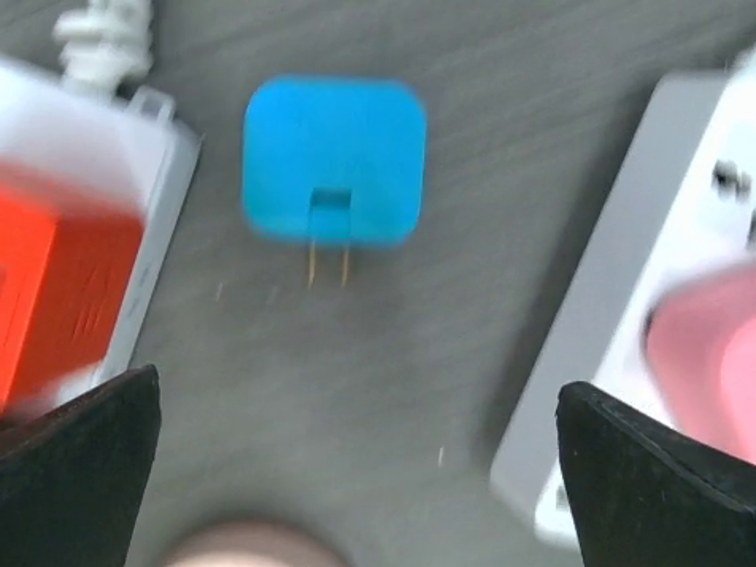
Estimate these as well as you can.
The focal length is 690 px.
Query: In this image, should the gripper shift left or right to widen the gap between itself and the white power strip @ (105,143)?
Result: right
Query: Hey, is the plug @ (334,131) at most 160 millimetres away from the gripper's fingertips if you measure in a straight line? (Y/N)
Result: Y
